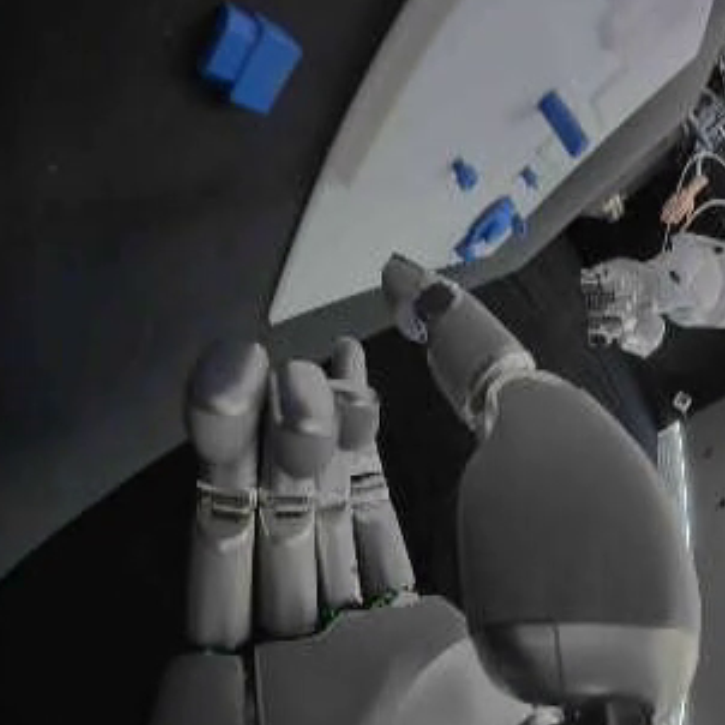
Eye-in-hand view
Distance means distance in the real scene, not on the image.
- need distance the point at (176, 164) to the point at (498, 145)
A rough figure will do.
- 8 in
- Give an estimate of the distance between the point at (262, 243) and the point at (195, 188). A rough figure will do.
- 2 in
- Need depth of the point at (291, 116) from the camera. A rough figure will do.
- 5 in
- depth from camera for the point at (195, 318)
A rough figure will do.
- 7 in
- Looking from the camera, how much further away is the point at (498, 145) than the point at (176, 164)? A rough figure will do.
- 3 in
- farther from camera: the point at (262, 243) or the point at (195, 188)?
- the point at (262, 243)
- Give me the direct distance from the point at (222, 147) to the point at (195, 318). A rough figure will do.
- 4 in
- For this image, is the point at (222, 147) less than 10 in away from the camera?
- yes
